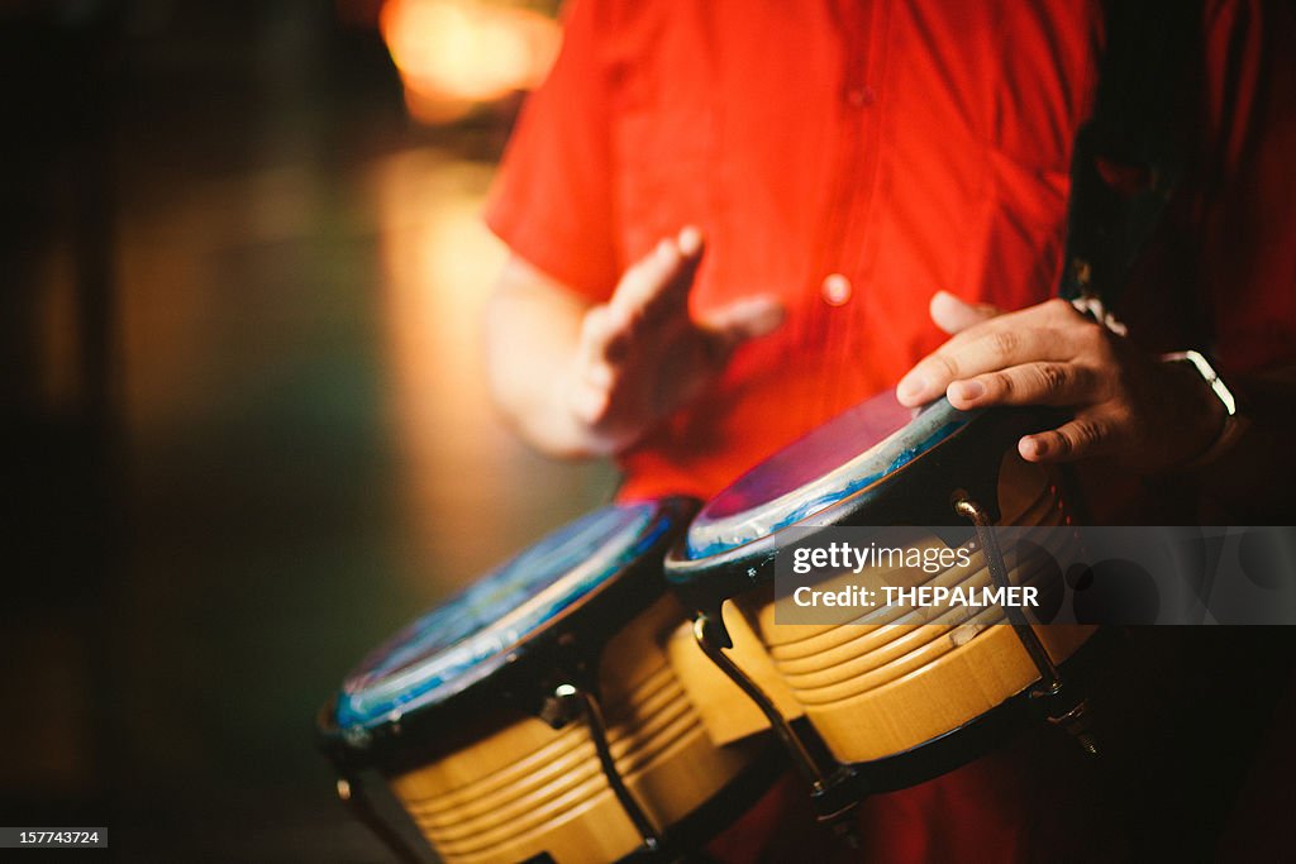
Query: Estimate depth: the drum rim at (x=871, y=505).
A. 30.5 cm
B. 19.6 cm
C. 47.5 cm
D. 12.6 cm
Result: C. 47.5 cm
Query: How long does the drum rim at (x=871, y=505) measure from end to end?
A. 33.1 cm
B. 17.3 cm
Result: B. 17.3 cm
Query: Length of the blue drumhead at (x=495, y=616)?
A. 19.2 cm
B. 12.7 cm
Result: A. 19.2 cm
